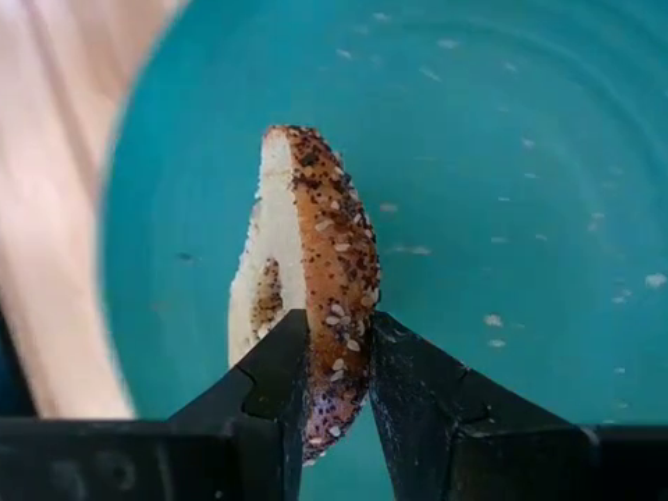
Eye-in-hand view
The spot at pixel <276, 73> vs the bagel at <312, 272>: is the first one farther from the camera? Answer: Yes.
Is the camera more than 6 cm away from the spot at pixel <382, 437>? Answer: Yes.
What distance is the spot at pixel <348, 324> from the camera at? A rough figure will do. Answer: 10 cm.
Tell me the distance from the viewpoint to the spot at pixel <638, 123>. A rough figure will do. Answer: 13 cm.
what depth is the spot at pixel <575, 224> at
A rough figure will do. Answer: 15 cm.
